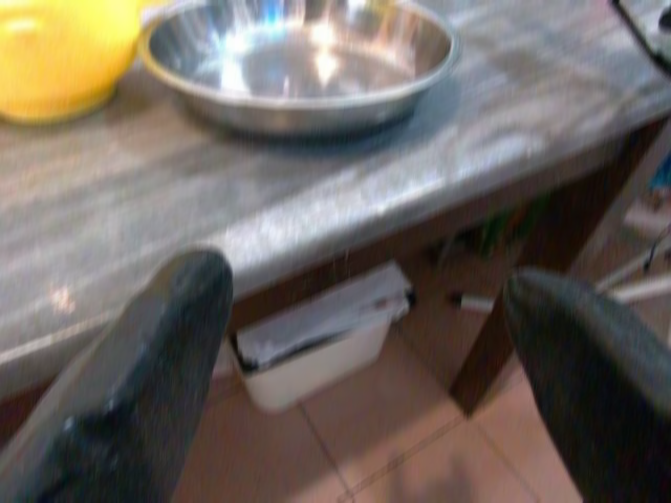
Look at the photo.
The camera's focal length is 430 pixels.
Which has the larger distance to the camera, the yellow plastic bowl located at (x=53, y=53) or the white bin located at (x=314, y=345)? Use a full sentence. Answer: From the camera's viewpoint, the farther of the yellow plastic bowl located at (x=53, y=53) and the white bin located at (x=314, y=345) is the white bin.
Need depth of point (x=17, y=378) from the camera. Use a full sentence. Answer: The distance between the camera and point (x=17, y=378) comes out to 13.2 cm.
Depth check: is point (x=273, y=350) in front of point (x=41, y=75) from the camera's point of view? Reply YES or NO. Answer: NO
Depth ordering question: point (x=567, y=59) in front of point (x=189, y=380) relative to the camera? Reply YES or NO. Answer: NO
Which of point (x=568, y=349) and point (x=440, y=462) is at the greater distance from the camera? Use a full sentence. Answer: For point (x=568, y=349) versus point (x=440, y=462), the deeper object is point (x=440, y=462).
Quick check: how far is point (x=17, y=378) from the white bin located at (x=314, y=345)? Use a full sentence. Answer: Measured in 3D, the distance from point (x=17, y=378) to the white bin located at (x=314, y=345) is 57.7 cm.
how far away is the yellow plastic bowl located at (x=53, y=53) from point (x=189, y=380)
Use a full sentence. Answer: The direct distance between point (x=189, y=380) and the yellow plastic bowl located at (x=53, y=53) works out to 17.7 cm.
